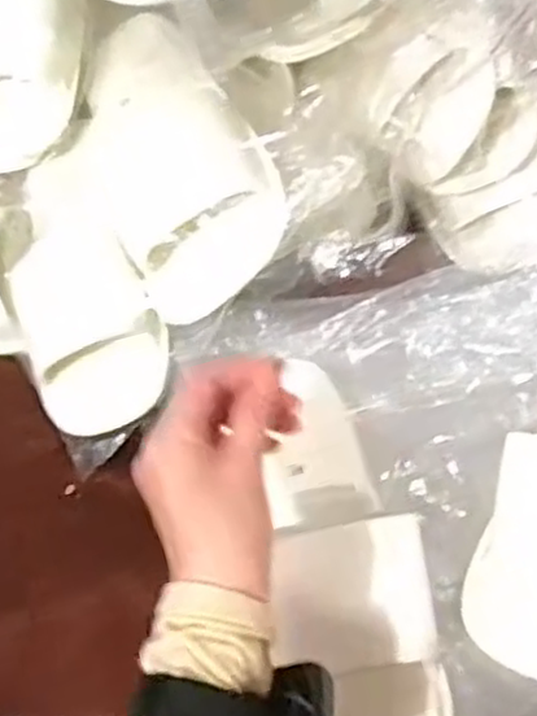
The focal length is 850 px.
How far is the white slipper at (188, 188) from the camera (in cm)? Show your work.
Edge pixels: (109, 34), (241, 291)
Physical size across the view ≈ 19.6 cm
Size in pixels = sqrt((241 - 109)^2 + (291 - 34)^2) = 289 px
Distance from the camera = focal length * physical size / size in pixels = 850 * 19.6 / 289 = 57.6 cm
